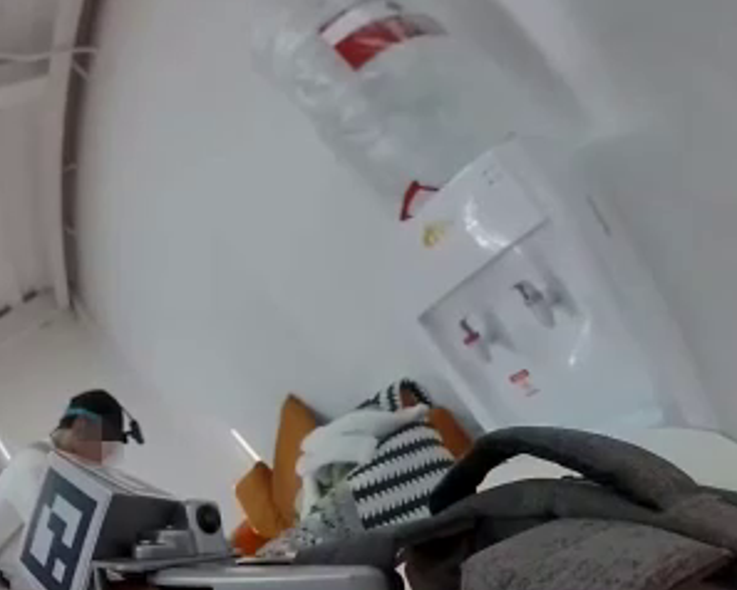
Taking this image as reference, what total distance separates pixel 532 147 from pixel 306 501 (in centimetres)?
94.8

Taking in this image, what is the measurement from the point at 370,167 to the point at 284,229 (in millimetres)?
593

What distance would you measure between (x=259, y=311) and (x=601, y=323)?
1178 mm

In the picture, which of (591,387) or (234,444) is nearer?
(591,387)

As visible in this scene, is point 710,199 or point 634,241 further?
point 634,241

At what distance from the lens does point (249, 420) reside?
5.842ft

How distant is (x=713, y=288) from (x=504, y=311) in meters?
0.422

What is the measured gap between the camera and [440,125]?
53.0cm

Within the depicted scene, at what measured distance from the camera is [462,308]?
0.506 metres

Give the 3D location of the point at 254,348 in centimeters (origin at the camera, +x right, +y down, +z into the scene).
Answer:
(-44.0, 18.7, 148.6)

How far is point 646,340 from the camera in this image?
1.226 ft

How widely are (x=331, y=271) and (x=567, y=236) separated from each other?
2.510 ft

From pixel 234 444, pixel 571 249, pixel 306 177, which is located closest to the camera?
pixel 571 249

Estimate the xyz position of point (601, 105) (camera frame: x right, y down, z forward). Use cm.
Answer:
(36.0, -35.2, 57.2)

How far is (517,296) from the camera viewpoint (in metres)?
0.453

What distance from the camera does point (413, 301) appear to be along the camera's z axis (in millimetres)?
551

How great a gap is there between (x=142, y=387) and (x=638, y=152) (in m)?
3.190

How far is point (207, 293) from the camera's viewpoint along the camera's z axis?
1564 millimetres

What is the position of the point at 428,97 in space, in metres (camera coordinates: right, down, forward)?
(0.068, -0.273, 0.526)

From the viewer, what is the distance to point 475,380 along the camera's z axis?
0.533 m

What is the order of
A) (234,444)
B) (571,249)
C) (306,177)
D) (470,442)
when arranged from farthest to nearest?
1. (234,444)
2. (306,177)
3. (470,442)
4. (571,249)

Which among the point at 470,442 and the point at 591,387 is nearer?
the point at 591,387

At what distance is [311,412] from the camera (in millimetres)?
1392
